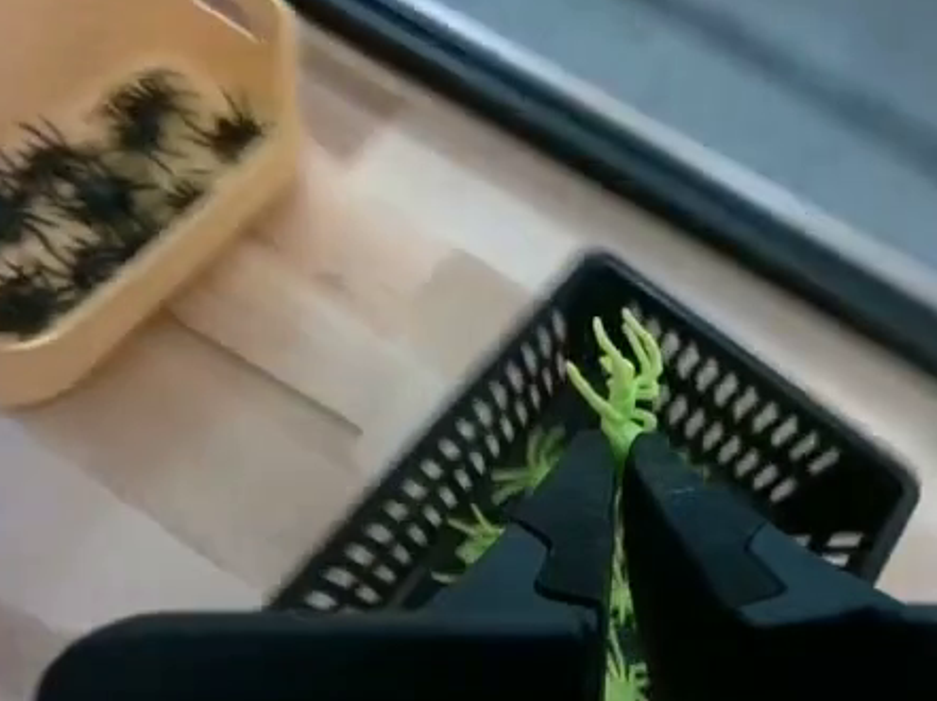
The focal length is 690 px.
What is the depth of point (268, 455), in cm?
21.9
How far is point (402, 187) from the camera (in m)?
0.264
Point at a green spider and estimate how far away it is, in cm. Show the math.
Location: (513, 474)
Opposite edges: (492, 501), (562, 432)
Size in pixels = sqrt((562 - 492)^2 + (501 - 432)^2) = 98 px
Actual size: about 3.2 cm
Distance from the camera = focal length * actual size / size in pixels = 690 * 3.2 / 98 = 22.5 cm
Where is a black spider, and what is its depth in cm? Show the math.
Location: (234, 132)
Opposite edges: (209, 148), (250, 107)
Size in pixels = sqrt((250 - 209)^2 + (148 - 107)^2) = 58 px
Actual size: about 2.1 cm
Distance from the camera = focal length * actual size / size in pixels = 690 * 2.1 / 58 = 25.0 cm
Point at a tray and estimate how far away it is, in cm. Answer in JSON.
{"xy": [18, 49], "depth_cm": 22.8}
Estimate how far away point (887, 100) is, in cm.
108.8
